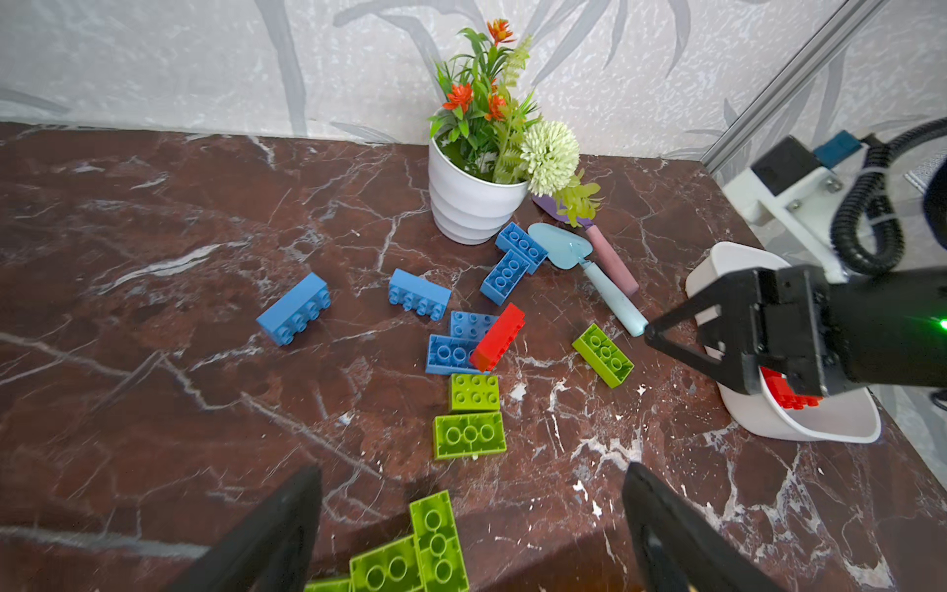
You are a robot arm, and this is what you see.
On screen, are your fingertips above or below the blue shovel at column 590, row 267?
Below
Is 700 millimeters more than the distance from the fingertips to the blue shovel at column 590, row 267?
Yes
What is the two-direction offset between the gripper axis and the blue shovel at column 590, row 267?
160 millimeters to the right, then 78 millimeters down
